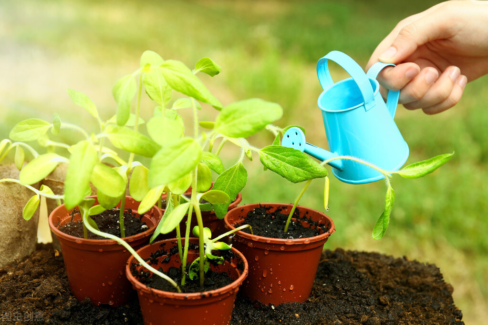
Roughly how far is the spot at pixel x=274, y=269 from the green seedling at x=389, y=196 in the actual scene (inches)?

4.1 in.

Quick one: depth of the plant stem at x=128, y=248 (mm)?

359 mm.

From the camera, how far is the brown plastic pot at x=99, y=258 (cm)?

39.9 cm.

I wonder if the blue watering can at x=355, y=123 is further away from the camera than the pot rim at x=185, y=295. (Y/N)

Y.

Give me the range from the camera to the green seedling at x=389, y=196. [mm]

388 mm.

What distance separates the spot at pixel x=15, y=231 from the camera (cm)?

46.1 cm.

